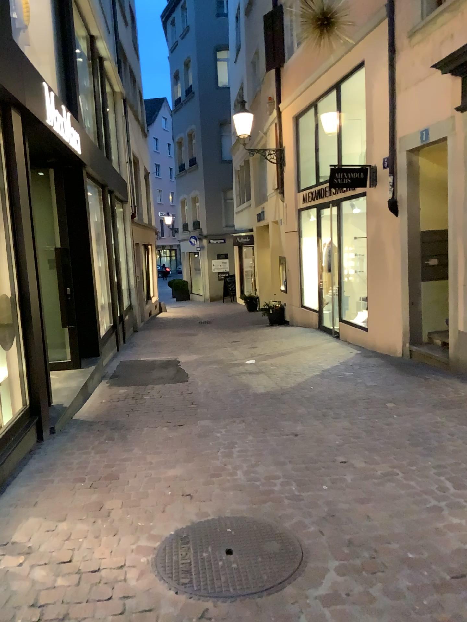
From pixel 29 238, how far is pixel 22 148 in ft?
2.27

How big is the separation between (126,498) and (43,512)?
0.45 m

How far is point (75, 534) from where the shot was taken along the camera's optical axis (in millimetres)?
2605

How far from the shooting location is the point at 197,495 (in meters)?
3.02

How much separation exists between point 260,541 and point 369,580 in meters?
0.55

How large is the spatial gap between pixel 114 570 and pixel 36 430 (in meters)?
2.04

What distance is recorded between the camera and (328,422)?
4.35 metres

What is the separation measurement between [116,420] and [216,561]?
7.97 ft

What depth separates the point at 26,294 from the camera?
4.03 metres

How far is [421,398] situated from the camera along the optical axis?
4.91 metres

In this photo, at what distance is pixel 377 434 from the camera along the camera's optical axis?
3.97 meters

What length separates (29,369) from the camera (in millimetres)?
4082

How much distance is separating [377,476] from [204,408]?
6.96 ft

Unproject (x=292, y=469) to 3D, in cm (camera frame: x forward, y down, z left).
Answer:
(337, 108, -39)

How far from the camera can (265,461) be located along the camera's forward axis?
353cm

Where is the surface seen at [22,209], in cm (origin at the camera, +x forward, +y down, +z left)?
(398, -74, 163)

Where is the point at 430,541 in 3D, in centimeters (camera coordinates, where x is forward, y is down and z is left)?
(244, 113, -94)

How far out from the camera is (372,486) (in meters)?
3.06
